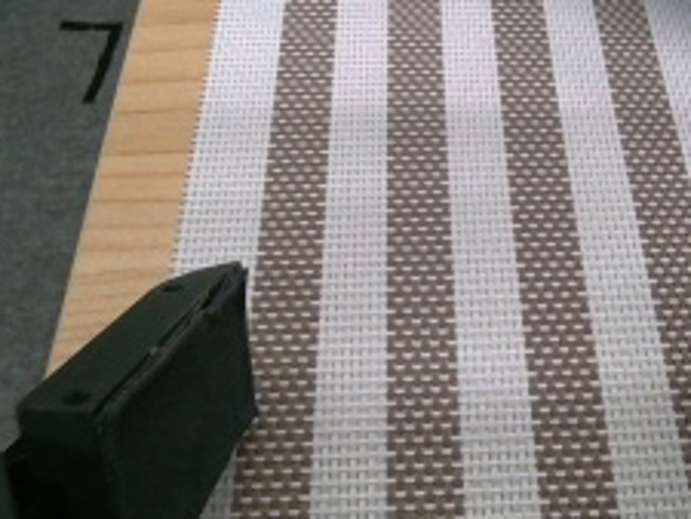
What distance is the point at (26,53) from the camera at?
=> About 1084 mm.
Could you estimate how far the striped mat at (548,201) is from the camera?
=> About 118 mm.
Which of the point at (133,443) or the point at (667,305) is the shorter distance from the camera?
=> The point at (133,443).
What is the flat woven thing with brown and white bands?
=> It is a striped placemat or mat.
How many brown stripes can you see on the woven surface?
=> There are four brown stripes.
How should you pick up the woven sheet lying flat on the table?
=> Pinch it by an edge and lift.
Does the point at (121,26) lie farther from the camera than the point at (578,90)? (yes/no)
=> Yes.
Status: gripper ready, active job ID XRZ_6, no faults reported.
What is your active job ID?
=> XRZ_6
